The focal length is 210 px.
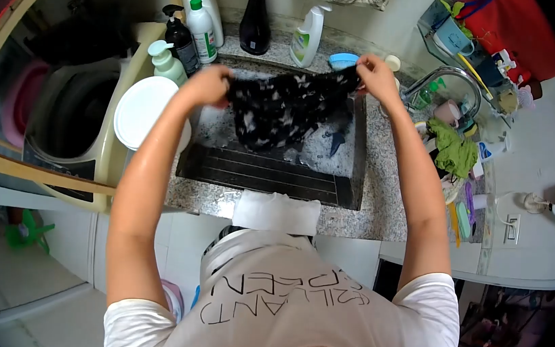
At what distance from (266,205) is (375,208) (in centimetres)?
31.3

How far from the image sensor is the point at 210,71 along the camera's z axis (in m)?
0.280

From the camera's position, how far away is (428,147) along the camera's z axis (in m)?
0.528

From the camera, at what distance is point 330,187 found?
599 mm

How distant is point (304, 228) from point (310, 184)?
14.2cm

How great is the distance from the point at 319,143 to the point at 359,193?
200 mm

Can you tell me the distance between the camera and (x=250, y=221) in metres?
0.480

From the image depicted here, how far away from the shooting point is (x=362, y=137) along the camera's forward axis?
60.4cm

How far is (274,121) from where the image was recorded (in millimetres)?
470

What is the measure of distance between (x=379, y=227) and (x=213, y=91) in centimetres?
54.0

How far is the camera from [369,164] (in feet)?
1.838

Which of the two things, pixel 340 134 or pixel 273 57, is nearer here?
pixel 273 57

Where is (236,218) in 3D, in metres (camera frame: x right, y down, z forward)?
(-0.096, 0.105, 0.478)

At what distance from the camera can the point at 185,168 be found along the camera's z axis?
547mm

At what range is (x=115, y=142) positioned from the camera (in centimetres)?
35.8

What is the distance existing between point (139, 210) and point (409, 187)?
0.392 m

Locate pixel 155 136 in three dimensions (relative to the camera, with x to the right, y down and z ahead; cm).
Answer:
(-15.8, -4.8, 23.7)

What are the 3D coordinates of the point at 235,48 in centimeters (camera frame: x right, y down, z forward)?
(-12.9, -39.7, 56.9)

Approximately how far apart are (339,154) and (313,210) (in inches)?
9.20
